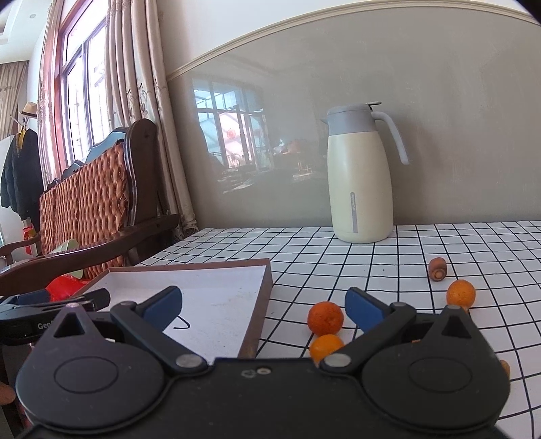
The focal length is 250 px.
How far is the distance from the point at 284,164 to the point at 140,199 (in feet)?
1.460

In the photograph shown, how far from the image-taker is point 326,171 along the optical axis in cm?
60.3

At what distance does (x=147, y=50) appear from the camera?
26.29 inches

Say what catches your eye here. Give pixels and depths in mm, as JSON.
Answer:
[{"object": "cream thermos jug", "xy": [360, 176], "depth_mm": 437}, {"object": "shallow white box tray", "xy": [216, 280], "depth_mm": 395}, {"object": "brown fruit", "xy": [437, 268], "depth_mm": 288}]

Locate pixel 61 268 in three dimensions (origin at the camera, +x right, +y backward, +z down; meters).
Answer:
(-0.464, -0.436, 0.089)

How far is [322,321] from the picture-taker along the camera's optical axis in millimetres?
243

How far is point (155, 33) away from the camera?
0.633 meters

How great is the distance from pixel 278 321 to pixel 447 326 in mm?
252

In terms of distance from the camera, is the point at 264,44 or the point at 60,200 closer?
the point at 264,44

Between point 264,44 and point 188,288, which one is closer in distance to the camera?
point 188,288

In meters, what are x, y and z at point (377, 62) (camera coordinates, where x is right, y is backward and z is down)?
(0.265, -0.452, -0.392)

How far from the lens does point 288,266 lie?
0.446 meters

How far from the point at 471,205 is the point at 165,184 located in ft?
2.932

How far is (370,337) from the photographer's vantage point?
66 millimetres

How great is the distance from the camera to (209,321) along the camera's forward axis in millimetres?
318

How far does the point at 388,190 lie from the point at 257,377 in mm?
482

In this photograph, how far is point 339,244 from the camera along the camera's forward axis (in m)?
0.495

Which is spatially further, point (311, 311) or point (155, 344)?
point (311, 311)
